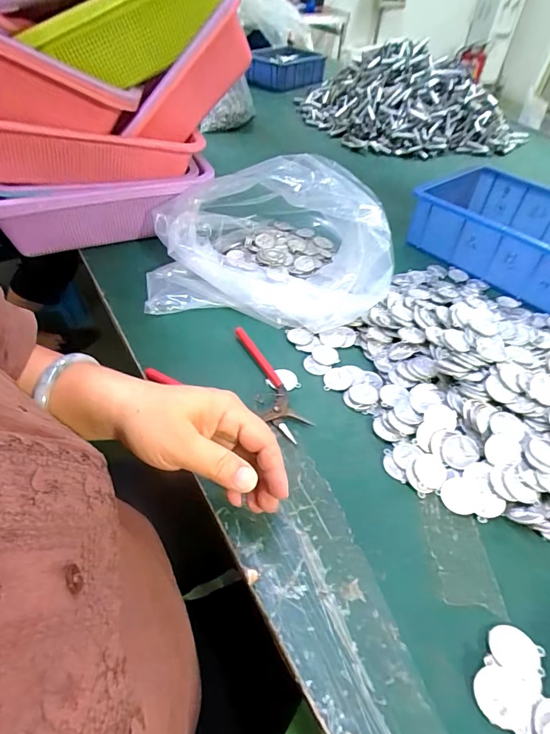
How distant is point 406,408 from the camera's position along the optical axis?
397 mm

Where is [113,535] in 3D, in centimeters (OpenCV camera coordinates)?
(-9.0, 9.4, 23.1)

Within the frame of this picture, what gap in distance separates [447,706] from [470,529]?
0.401ft

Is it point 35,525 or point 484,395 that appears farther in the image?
point 484,395

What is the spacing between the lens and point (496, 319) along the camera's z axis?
1.560 feet

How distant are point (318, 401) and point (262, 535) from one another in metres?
0.147

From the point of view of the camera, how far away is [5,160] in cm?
46.2

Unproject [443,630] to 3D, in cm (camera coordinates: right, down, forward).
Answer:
(11.4, 17.8, 27.8)

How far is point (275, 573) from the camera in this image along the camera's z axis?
29.8cm

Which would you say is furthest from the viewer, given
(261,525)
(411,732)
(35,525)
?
(261,525)

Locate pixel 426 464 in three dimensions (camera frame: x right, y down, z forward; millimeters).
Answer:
(132, 85, 361)

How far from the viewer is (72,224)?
52.5cm

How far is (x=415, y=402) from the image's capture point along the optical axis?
0.401 m

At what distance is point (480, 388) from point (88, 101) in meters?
0.491

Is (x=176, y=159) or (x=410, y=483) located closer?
(x=410, y=483)

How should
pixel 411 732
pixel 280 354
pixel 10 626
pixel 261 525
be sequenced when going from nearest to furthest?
pixel 10 626
pixel 411 732
pixel 261 525
pixel 280 354

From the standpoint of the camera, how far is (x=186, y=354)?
0.469 metres

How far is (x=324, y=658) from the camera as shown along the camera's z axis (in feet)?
0.870

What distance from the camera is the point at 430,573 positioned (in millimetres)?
306

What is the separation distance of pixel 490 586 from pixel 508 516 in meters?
0.060

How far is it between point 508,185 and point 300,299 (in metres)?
0.456

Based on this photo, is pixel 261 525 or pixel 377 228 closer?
pixel 261 525

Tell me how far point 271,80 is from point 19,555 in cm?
151.8
